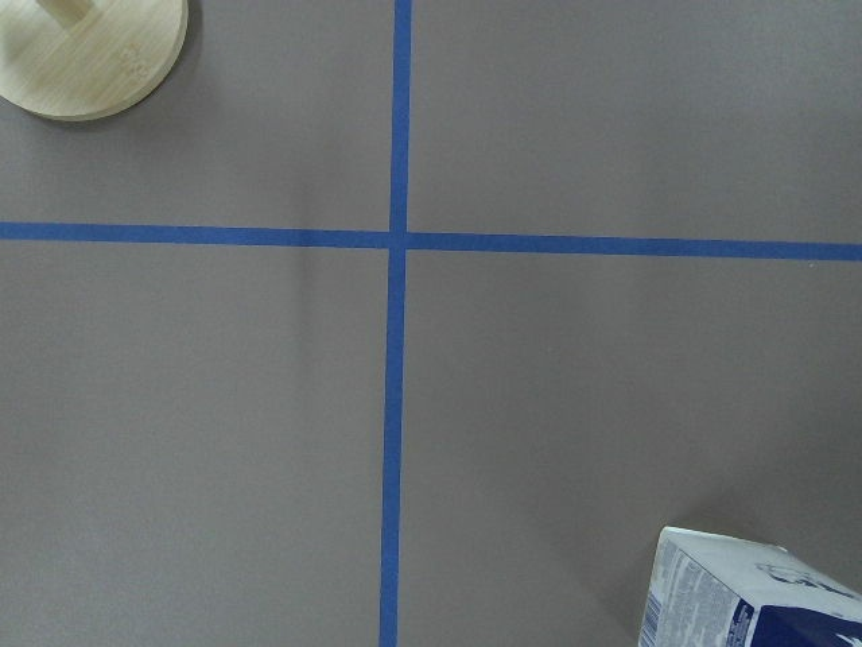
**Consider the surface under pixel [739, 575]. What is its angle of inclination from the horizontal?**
Approximately 88 degrees

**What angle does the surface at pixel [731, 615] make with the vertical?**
Approximately 1 degree

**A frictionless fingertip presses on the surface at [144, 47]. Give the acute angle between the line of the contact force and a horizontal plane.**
Approximately 88 degrees

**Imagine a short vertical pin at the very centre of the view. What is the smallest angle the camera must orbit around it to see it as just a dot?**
Approximately 2 degrees

